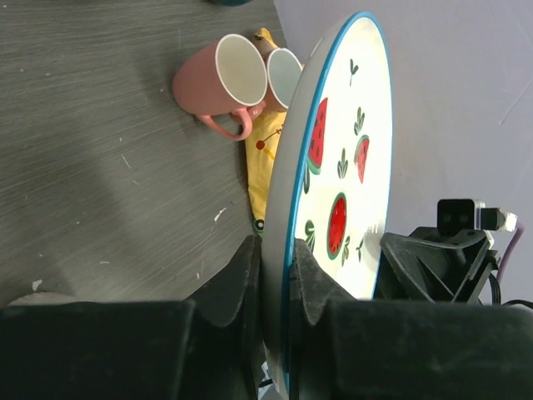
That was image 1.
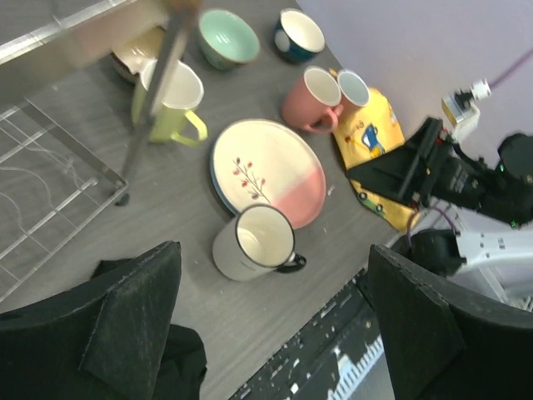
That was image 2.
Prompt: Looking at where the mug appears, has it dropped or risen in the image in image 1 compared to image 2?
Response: Risen

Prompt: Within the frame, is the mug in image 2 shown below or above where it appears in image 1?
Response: Below

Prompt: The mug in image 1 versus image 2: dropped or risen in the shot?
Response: Risen

